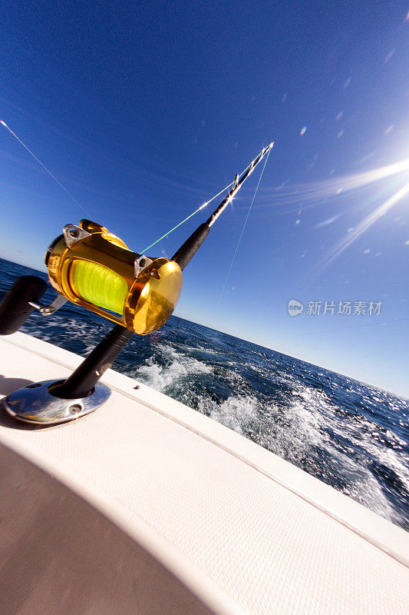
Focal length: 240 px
**Question:** For my lab report, what is the width of the black rod handle at (94, 365), in cm?
**Answer:** My estimate is 2.8 cm.

**Question:** How distant is the yellow fishing line on spool at (99, 285) from the black rod handle at (94, 365), in cm?
**Answer:** 10.8 cm or so.

**Question:** Could you estimate how far the black rod handle at (94, 365) is from the camera, in cm?
**Answer:** 29.4 cm from the camera.

**Question:** How much distance separates the camera from the fishing reel at (113, 278), in cm?
**Answer:** Somewhere near 23.8 cm.

